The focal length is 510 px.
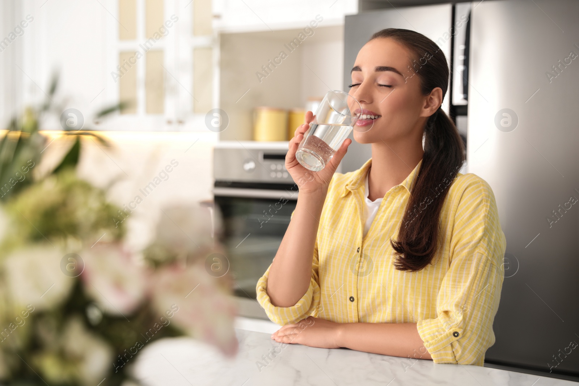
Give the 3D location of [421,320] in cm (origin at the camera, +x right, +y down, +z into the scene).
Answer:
(27, 26, 104)

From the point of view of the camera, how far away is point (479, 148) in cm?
181

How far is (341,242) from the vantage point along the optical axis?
1177 millimetres

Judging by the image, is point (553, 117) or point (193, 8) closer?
point (553, 117)

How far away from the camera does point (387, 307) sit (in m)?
1.08

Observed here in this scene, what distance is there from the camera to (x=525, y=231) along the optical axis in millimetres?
1756

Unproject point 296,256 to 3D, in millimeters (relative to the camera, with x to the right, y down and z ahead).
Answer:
(16, 135, 1101)

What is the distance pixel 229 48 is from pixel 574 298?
5.87ft

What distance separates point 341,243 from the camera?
1.18 metres

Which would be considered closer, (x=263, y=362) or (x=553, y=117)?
(x=263, y=362)

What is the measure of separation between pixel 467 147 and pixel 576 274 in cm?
55

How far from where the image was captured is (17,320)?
24cm

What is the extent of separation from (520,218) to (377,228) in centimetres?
85

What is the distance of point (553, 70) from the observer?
1.71 metres

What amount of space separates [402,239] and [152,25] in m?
1.36

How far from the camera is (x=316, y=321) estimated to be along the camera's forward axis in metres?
1.03

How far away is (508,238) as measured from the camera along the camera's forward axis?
178 cm

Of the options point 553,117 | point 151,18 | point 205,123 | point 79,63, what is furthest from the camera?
point 205,123

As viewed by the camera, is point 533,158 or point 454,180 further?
point 533,158

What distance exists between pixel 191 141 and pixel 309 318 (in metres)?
1.70

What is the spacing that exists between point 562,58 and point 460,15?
37cm

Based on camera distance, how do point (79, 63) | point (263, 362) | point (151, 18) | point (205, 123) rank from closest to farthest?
point (79, 63)
point (263, 362)
point (151, 18)
point (205, 123)

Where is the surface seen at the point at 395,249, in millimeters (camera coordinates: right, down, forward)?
(220, 116, 1067)
